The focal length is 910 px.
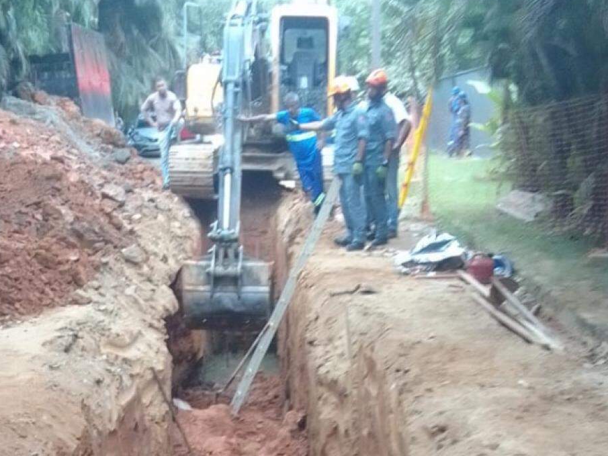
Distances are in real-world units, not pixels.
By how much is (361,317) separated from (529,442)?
3.22 metres

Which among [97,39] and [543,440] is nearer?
[543,440]

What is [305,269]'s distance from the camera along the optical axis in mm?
10200

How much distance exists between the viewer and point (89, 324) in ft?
25.5

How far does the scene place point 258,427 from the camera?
10536mm

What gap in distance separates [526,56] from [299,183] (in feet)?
18.2

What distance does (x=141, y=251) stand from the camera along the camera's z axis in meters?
10.7

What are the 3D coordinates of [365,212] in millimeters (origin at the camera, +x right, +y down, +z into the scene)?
(698, -177, 10406)

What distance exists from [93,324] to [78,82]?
12.8 metres

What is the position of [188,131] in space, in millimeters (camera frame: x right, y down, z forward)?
(-2217, -1843, 17464)

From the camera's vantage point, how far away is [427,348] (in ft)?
20.9

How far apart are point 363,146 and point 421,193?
14.2 ft

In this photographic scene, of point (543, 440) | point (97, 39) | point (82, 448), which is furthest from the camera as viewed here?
point (97, 39)

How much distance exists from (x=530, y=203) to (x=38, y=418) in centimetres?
763

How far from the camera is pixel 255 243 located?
15908 millimetres

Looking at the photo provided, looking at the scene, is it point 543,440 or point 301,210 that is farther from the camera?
point 301,210

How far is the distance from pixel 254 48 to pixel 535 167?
451cm

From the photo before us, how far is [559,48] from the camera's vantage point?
10.1 m

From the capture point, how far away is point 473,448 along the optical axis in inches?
179

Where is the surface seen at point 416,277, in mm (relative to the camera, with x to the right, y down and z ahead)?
(1086, 478, 8780)

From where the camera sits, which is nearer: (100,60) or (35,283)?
(35,283)

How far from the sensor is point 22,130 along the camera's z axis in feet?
46.8

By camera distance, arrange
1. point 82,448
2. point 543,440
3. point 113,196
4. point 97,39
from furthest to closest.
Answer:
point 97,39
point 113,196
point 82,448
point 543,440
